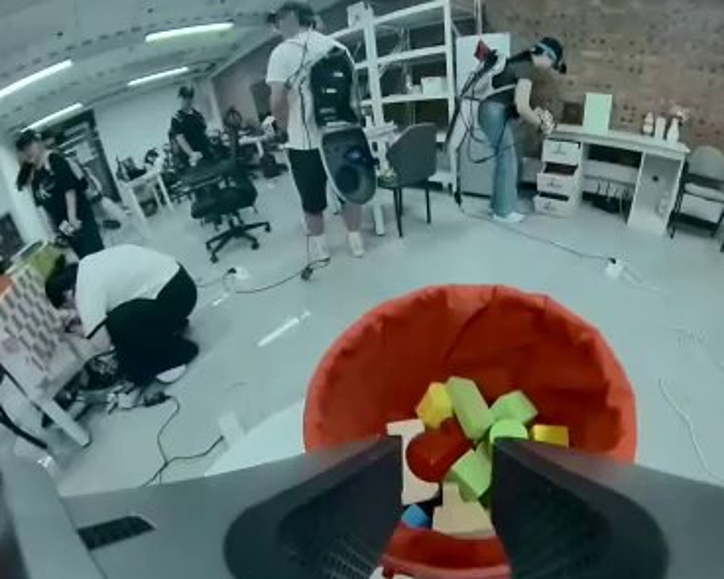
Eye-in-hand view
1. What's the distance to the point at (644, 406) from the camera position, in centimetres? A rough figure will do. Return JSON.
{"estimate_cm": 69}
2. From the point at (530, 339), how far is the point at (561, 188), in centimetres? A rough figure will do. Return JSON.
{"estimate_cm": 234}
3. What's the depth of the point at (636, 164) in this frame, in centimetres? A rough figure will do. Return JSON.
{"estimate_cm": 169}
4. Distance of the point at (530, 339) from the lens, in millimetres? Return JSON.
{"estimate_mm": 184}
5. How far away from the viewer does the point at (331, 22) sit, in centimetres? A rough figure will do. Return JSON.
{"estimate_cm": 317}
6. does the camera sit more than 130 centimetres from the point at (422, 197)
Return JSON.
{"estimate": true}
